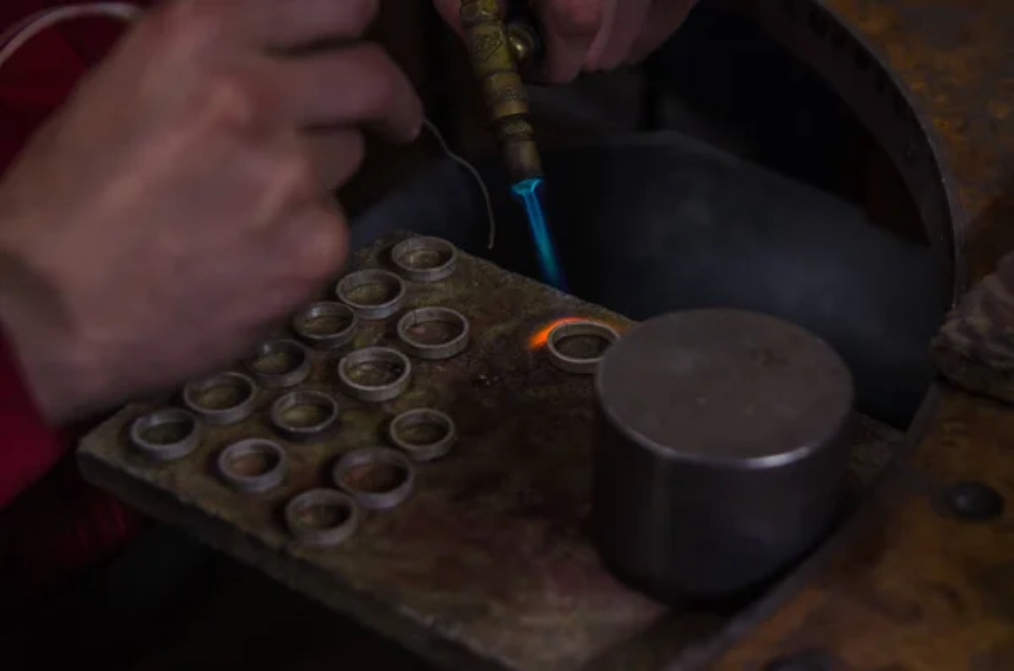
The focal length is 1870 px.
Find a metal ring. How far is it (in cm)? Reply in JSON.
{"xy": [374, 462], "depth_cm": 50.1}
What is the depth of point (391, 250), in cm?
57.9
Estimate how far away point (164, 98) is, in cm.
47.8
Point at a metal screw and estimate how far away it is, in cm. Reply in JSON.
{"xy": [974, 501], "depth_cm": 45.3}
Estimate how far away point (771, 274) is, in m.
0.670
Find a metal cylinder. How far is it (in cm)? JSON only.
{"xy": [717, 452], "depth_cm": 41.8}
